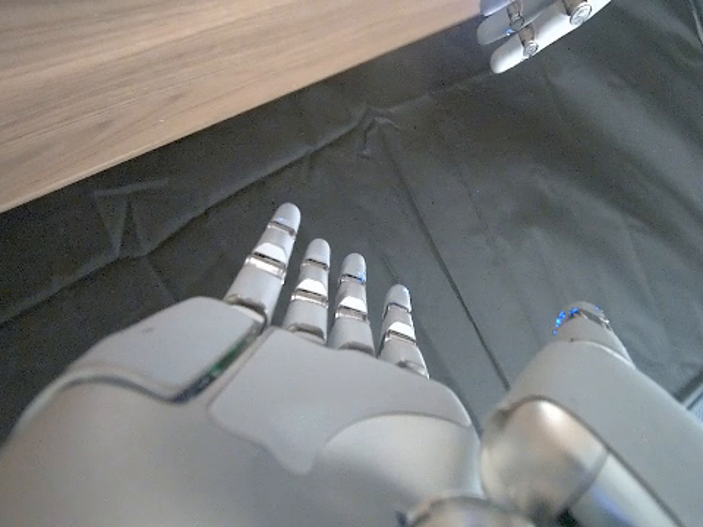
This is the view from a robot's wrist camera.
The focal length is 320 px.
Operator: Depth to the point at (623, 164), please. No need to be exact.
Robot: Roughly 23 in from the viewpoint.
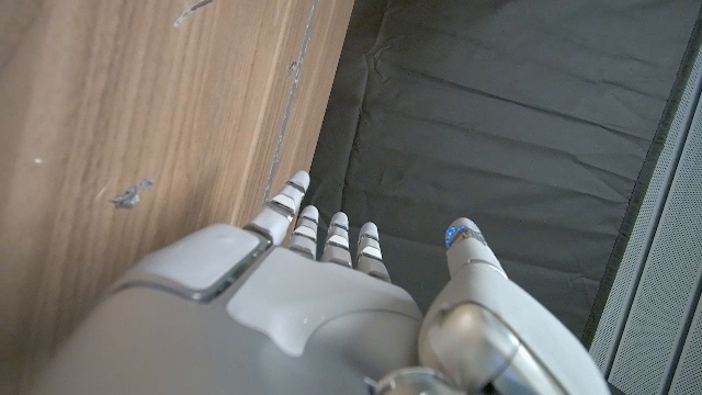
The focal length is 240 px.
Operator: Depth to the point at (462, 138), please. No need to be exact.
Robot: Roughly 23 in from the viewpoint.
